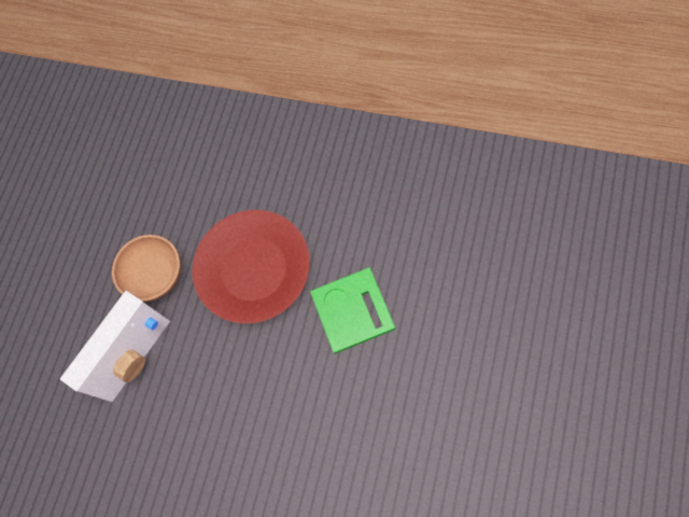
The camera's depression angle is 70 degrees.
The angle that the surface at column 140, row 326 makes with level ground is 89 degrees.
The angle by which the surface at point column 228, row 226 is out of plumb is 63 degrees.
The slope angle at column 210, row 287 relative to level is 27 degrees.
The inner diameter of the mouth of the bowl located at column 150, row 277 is 3 inches.
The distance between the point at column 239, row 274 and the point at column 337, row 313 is 5 inches.
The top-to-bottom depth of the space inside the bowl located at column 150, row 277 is 1 inch.
